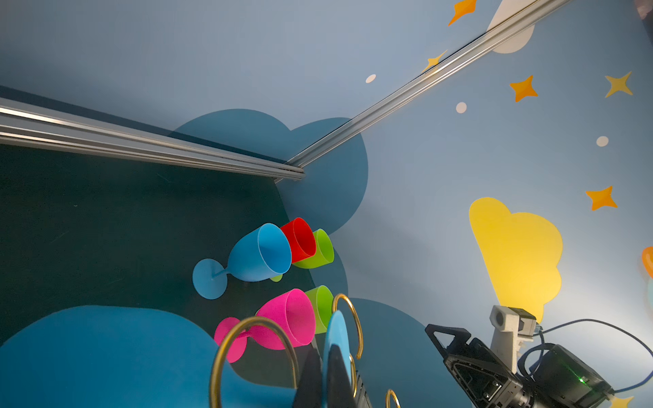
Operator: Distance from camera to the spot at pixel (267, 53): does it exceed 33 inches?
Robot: no
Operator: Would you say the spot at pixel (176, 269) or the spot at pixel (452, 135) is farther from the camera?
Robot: spot at pixel (452, 135)
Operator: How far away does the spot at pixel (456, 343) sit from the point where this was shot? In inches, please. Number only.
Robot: 16.4
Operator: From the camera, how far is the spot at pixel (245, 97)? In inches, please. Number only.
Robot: 15.7
